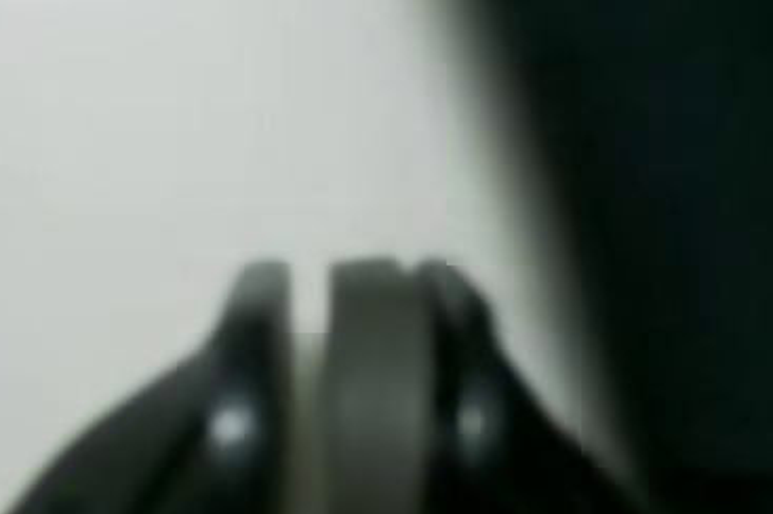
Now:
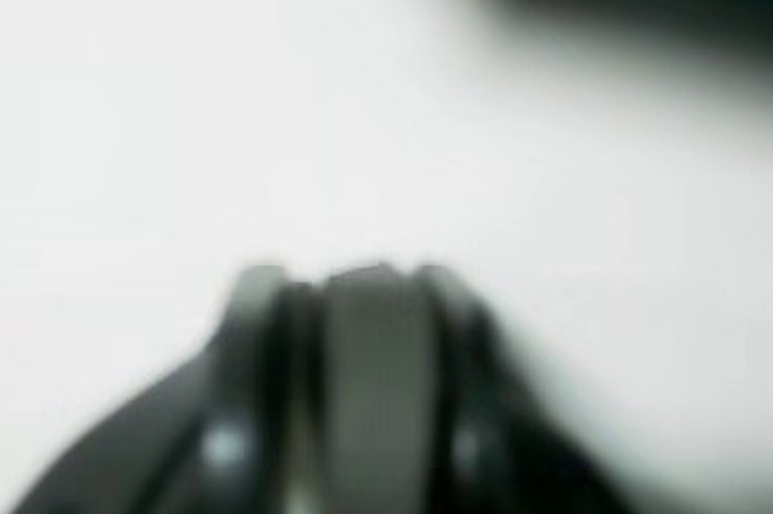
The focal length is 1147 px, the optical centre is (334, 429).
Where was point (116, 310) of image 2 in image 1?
out of view
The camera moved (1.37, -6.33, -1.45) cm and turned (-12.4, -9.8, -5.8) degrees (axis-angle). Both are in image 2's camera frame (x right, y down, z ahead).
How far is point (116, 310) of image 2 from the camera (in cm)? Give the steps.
In image 1: out of view, so can't triangulate
Depth ≈ 13.3 cm
